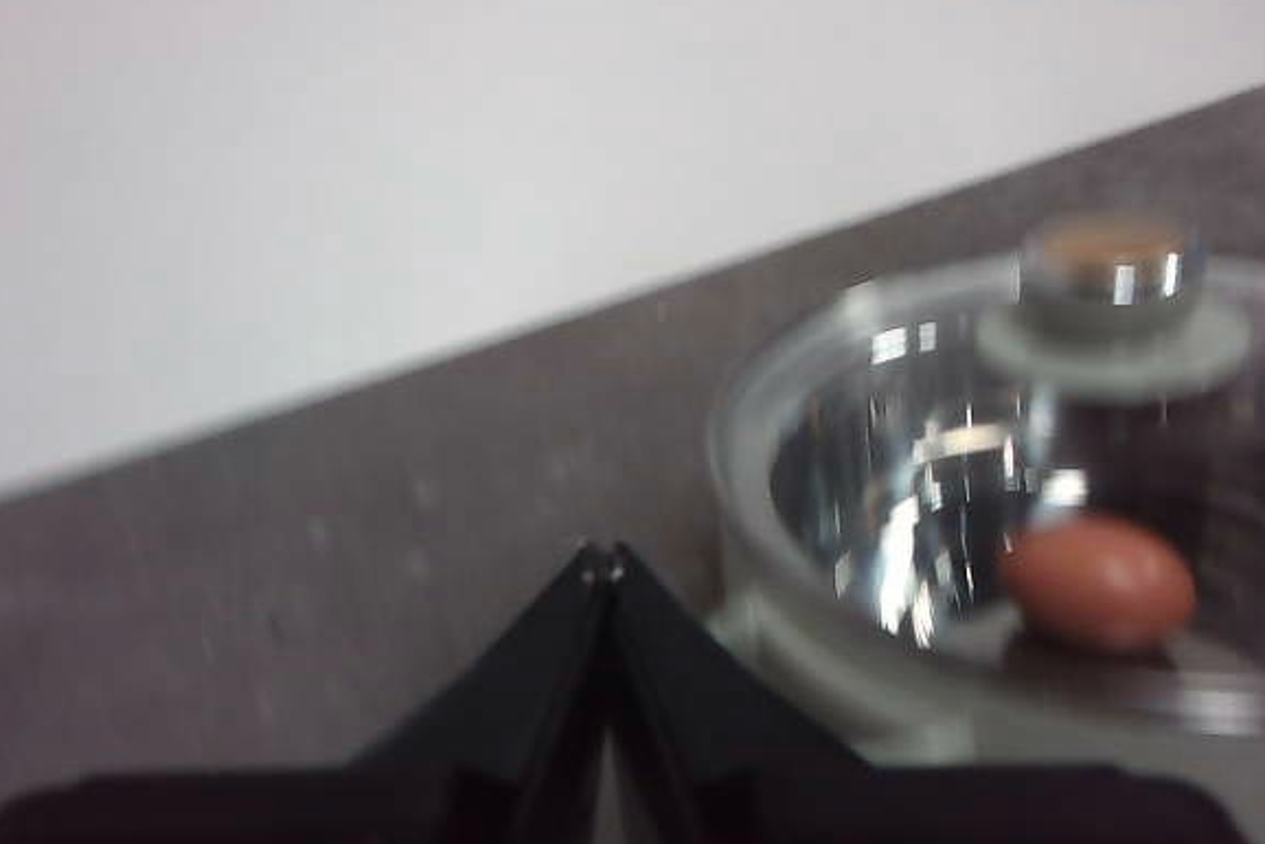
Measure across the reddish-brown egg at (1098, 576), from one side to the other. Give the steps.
Real size ~ 4.4 cm
Opposite edges: (1098, 514), (1098, 652)
Size in pixels = 652 - 514 = 138 px
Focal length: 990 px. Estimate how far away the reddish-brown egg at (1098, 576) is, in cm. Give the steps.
Depth = focal length * real size / size in pixels = 990 * 4.4 / 138 = 31.6 cm
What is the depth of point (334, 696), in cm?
45.0
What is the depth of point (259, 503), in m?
0.61
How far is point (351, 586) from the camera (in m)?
0.52
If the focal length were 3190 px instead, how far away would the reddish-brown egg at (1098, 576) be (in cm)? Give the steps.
Depth = focal length * real size / size in pixels = 3190 * 4.4 / 138 = 101.7 cm
